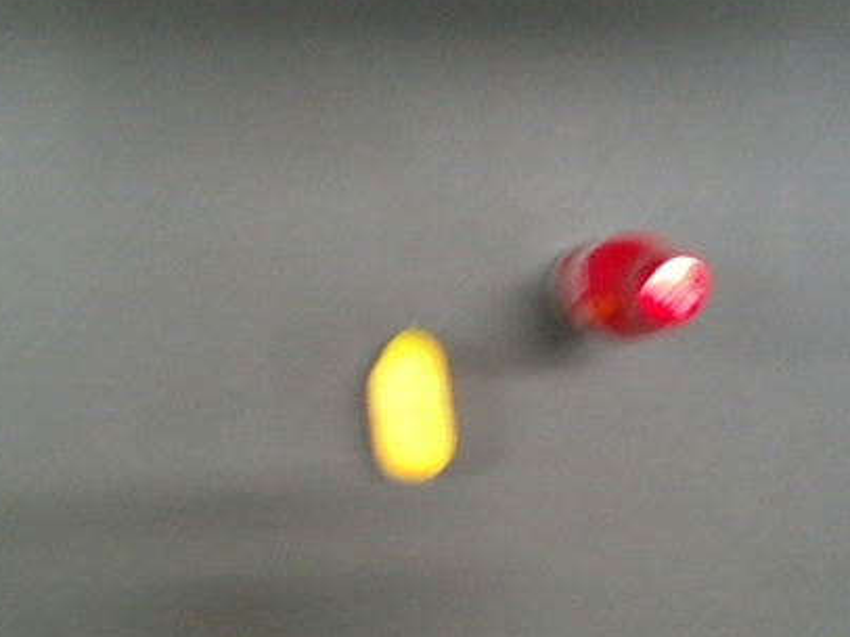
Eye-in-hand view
How wide does the lemon measure? Measure in m. Format: JSON
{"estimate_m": 0.052}

Work out how long the lemon is. Measure in m. Format: JSON
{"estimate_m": 0.091}

how far away is the bottle seen at (635,286) from the lemon seen at (413,403)
Measure in m. Format: JSON
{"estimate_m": 0.158}

Checking: how far is the lemon from my camera right now? Measure in m. Format: JSON
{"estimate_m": 0.450}

